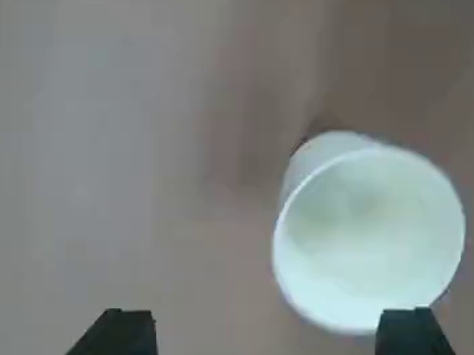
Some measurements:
* **pixel (131, 14) to the off-white cup at (367, 230) dist (meters):** 0.16
* **distance pixel (388, 56) to pixel (255, 216) (meters):** 0.11
* **estimated depth of the off-white cup at (367, 230) (meters):** 0.27
* **pixel (304, 72) z distance from camera (meters):** 0.26
